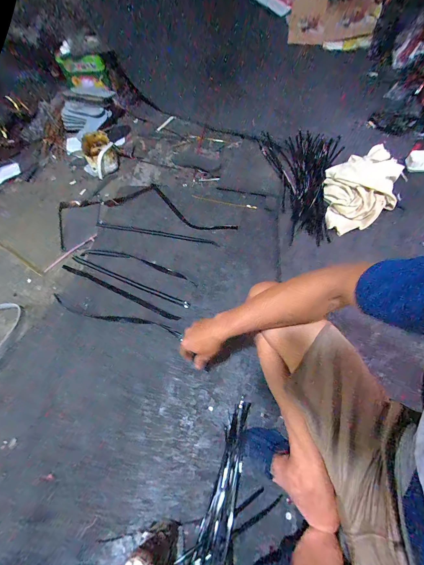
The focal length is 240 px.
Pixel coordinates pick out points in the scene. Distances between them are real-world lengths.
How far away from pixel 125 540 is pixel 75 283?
665 mm

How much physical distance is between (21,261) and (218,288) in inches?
28.91

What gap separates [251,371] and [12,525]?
611 mm

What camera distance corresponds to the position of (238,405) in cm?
62.5

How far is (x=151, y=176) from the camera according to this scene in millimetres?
1072

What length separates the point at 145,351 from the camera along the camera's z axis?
68.7cm

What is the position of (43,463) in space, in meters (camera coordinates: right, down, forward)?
(-0.400, 0.430, 0.579)

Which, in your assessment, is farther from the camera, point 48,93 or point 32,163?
point 48,93

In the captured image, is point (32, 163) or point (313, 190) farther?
point (32, 163)

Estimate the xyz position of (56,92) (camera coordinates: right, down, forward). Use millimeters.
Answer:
(-831, -1018, 1304)

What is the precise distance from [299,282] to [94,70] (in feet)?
4.84

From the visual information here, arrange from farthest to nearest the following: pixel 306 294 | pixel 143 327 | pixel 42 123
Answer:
pixel 42 123 > pixel 306 294 > pixel 143 327

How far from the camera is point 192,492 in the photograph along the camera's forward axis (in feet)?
1.76

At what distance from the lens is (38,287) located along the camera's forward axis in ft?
2.72

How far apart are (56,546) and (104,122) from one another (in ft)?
5.14

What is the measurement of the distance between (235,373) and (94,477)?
403 millimetres

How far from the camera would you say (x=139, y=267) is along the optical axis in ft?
2.66

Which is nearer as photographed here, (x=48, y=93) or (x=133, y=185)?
(x=133, y=185)

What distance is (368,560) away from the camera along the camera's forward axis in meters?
0.32

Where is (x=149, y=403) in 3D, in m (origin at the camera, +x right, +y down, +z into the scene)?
(-0.161, 0.315, 0.626)

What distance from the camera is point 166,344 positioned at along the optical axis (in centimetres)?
69.2

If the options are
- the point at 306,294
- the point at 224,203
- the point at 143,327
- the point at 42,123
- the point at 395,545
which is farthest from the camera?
the point at 42,123

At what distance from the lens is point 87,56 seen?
4.012ft
